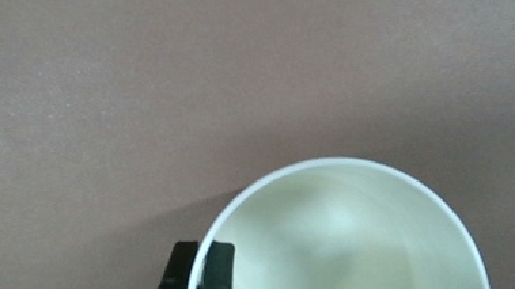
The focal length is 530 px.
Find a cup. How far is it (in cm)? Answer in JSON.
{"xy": [348, 238], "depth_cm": 20.4}
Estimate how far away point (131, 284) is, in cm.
21.4
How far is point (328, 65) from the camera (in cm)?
22.2
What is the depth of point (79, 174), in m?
0.217
